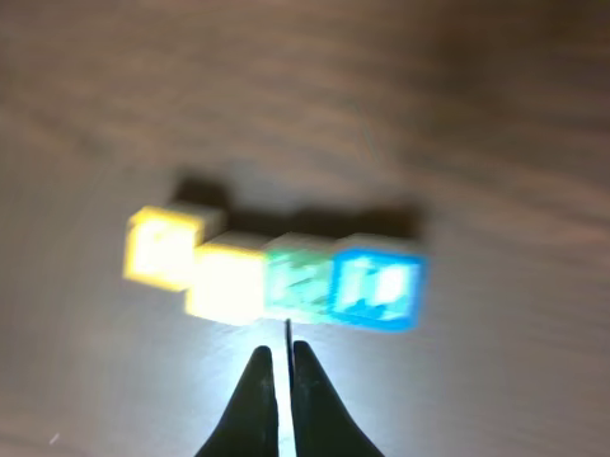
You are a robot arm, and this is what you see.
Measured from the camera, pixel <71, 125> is 20.4 cm away.
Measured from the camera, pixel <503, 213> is 18.0 cm away.
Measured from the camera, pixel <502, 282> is 18.4 cm away.
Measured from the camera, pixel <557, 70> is 16.9 cm away.
